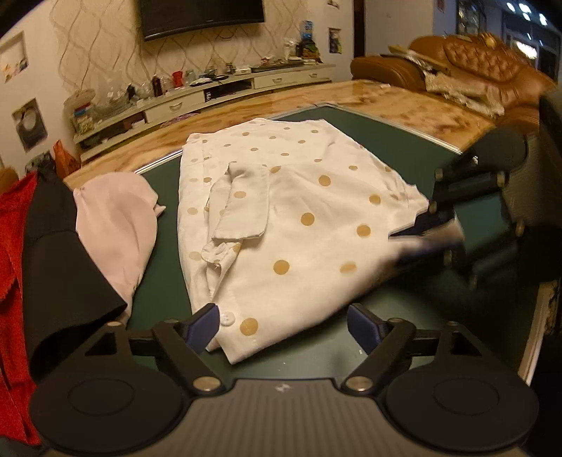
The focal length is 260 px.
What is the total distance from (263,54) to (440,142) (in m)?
2.299

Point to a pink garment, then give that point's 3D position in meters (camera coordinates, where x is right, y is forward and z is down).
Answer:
[116, 218], at (-0.192, 0.253, -0.026)

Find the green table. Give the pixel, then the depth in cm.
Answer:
(165,278), 22.4 cm

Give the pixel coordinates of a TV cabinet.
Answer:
(211, 95)

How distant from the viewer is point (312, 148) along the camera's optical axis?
38.1 centimetres

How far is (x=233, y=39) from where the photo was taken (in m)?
1.783

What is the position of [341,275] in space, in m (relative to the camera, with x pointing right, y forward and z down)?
(0.042, 0.186, 0.025)

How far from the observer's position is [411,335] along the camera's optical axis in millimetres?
81

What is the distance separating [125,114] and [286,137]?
1.695m

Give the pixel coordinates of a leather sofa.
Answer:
(485,63)

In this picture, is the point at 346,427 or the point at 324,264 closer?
the point at 346,427

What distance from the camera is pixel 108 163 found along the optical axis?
0.492 metres

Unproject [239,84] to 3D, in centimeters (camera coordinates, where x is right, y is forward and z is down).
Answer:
(-37.4, 185.6, -129.5)

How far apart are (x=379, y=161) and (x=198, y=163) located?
0.850 ft

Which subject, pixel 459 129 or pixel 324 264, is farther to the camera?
pixel 459 129

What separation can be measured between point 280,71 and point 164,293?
226.4 centimetres

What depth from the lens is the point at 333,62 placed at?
2.426m

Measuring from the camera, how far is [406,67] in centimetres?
130.5

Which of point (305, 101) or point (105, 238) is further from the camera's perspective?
point (305, 101)

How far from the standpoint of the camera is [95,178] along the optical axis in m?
0.285

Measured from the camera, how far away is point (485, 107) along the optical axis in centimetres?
115.5
